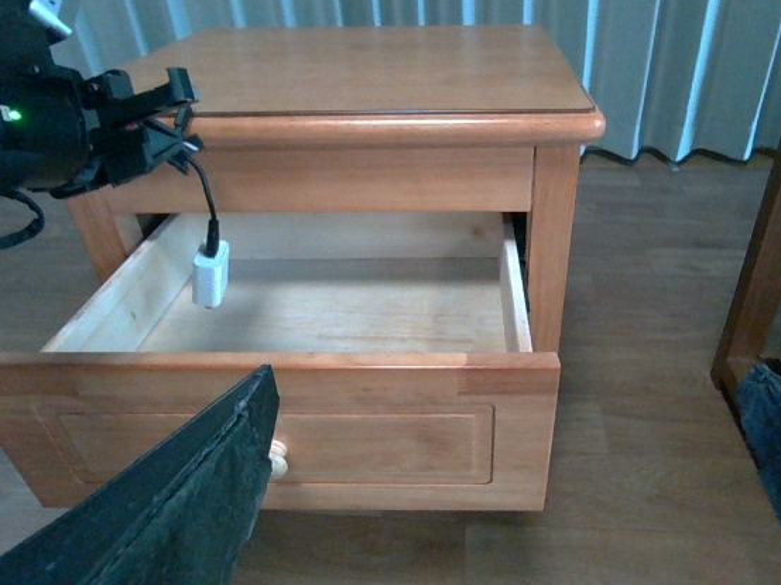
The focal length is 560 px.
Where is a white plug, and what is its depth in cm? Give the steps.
Location: (212, 270)
Endpoints: (194, 273), (228, 274)
Size in the image = sqrt((228 - 194)**2 + (274 - 273)**2) = 34 px
Real size ~ 2.6 cm
Distance = focal length * real size / size in the image = 560 * 2.6 / 34 = 42.8 cm
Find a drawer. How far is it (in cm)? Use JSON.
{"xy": [387, 320], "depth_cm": 53.2}
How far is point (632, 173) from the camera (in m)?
1.485
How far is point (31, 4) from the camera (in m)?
0.253
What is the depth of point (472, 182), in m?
0.471
